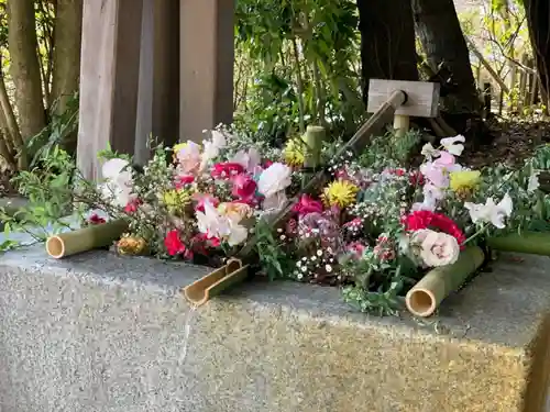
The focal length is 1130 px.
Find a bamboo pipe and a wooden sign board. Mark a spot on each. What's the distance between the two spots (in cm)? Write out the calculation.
Bamboo pipe: at (85, 238), depth: about 261.4 cm
Wooden sign board: at (415, 97), depth: about 325.7 cm
Offset across the image: about 92.5 cm
Depth offset = 325.7 - 261.4 = 64.3 cm
Distance = sqrt(offset across the image^2 + depth offset^2) = sqrt(92.5^2 + 64.3^2) = 112.7 cm
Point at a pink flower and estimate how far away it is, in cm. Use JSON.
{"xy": [440, 169], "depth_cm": 256.2}
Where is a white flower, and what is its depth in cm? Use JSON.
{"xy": [220, 225], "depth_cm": 243.7}
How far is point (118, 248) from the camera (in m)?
2.623
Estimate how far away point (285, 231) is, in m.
2.544
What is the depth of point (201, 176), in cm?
262.3
